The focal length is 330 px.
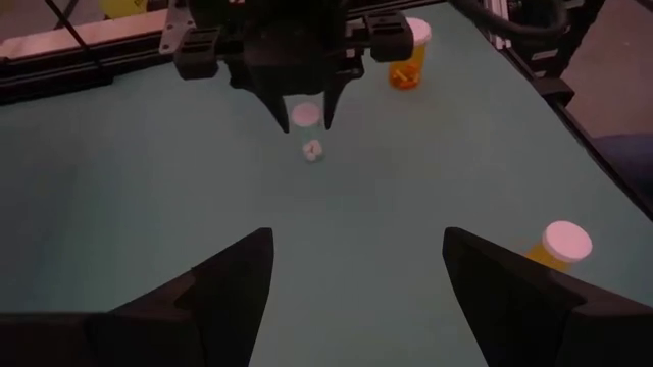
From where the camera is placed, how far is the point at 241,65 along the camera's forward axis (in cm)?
25.6

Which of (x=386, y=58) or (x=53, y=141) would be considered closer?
(x=386, y=58)

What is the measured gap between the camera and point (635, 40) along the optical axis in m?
1.462

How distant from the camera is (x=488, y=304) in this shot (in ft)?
0.268

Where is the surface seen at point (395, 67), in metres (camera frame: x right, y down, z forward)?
(0.077, -0.139, 0.386)

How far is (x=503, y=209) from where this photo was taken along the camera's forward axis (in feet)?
0.962

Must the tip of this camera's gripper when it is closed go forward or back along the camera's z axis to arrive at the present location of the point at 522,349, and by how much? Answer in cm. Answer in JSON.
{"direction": "back", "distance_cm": 4.0}

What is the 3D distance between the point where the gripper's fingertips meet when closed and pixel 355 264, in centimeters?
17.6

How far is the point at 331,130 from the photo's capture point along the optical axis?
0.367m

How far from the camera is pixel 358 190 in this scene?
320mm

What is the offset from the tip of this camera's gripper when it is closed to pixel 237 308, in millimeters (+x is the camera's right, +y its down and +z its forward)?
(-31, 9, -33)

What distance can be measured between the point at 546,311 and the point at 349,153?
0.954 ft

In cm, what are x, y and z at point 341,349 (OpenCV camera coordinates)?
(0.9, 12.1, 24.4)

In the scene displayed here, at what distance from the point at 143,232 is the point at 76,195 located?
10.6 cm

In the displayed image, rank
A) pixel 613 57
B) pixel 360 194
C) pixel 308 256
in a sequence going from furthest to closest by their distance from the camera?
1. pixel 613 57
2. pixel 360 194
3. pixel 308 256

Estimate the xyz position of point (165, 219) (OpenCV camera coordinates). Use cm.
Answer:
(-16.1, 3.3, 32.3)

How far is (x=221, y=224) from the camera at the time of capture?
0.314 metres

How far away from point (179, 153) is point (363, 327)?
0.894 feet

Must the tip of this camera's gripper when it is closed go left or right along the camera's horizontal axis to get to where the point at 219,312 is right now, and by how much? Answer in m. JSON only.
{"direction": "left", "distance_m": 0.033}

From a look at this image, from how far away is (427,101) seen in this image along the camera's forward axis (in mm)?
378

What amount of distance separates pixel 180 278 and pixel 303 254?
0.221 m

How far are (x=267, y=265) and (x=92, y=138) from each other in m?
0.416

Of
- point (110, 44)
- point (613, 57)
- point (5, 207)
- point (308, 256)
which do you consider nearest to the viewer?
point (308, 256)

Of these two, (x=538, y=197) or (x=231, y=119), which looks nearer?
(x=538, y=197)

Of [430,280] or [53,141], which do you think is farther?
[53,141]

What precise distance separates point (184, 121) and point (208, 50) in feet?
0.590

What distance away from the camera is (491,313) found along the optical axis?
0.264 feet
